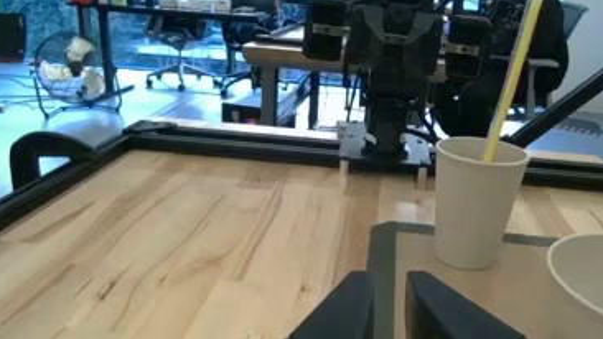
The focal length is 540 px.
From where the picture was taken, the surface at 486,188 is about 46.5 centimetres away.
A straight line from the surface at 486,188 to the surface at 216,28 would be 453.7 centimetres long.
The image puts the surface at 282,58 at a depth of 213.1 centimetres.
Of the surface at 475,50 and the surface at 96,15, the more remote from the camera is the surface at 96,15.
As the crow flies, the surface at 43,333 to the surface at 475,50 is 49.2 centimetres.
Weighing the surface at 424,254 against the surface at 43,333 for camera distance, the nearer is the surface at 43,333.
